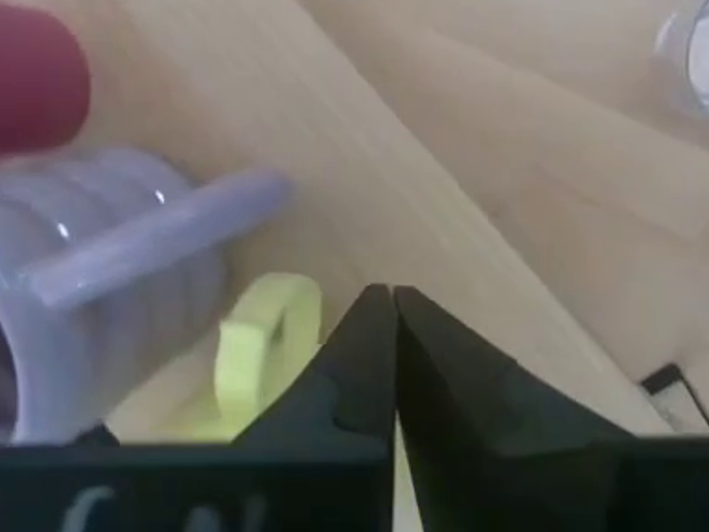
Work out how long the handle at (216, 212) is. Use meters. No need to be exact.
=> ~0.07 meters
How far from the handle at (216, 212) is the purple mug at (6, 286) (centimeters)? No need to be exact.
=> ~5 centimeters
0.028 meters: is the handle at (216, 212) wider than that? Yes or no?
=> no
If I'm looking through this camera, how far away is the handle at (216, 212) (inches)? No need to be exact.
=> ~6 inches
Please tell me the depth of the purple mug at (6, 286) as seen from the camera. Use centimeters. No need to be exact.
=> ~14 centimeters
